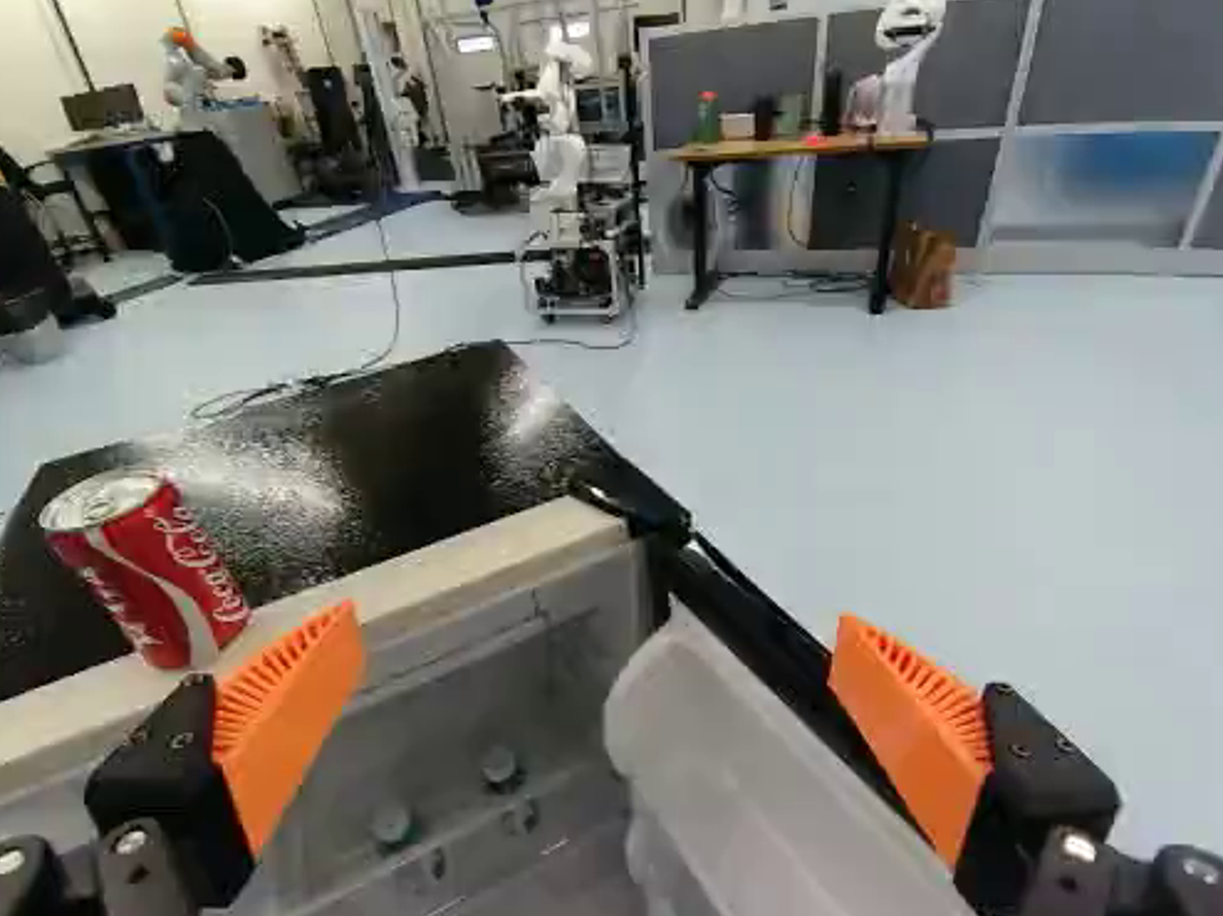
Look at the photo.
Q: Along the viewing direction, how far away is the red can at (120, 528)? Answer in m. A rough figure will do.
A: The depth is 0.28 m.
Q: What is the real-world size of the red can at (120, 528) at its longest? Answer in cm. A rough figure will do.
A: Maybe 11 cm.
